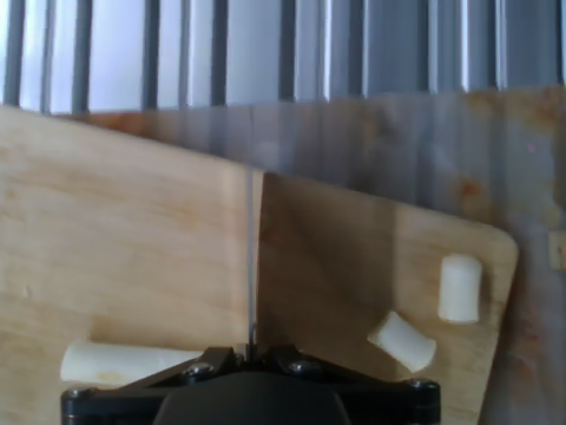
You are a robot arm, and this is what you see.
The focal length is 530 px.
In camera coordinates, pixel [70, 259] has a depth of 28.1 cm.
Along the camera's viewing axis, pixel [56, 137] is 28.4 cm out.
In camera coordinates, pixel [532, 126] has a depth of 31.2 cm.
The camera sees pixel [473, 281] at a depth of 27.4 cm.
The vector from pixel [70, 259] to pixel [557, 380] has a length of 27.5 cm.
